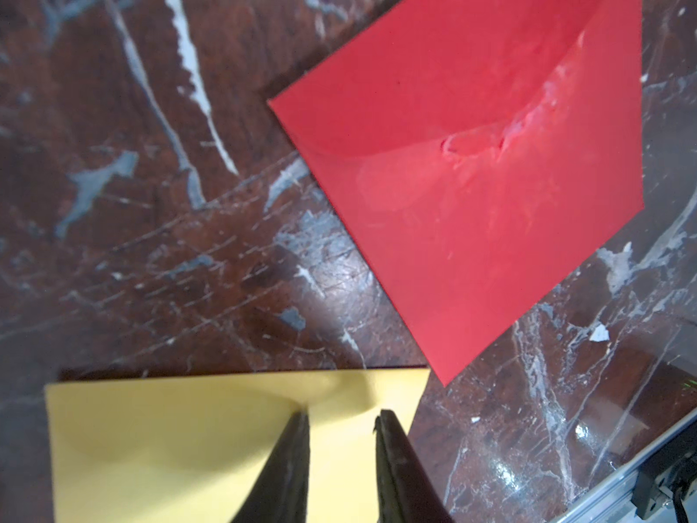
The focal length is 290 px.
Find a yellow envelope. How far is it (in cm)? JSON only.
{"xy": [162, 447], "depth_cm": 8.3}
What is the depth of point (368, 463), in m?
0.12
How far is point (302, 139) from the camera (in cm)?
6.5
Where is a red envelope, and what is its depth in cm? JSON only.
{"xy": [461, 127], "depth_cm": 7.8}
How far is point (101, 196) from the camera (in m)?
0.06
